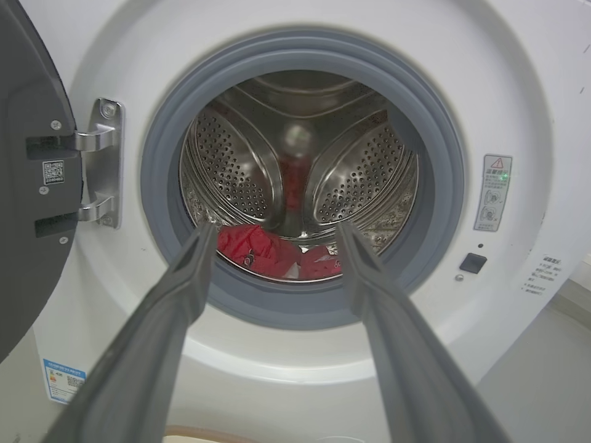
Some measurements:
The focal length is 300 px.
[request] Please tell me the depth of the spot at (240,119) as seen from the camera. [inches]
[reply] 25.7 inches
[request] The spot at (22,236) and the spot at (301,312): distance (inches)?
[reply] 12.1 inches
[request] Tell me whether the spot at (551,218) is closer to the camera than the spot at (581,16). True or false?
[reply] False
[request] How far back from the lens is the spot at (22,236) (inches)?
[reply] 9.7 inches
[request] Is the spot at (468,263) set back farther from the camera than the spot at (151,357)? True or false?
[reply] True
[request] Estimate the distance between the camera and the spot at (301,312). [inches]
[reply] 15.8 inches
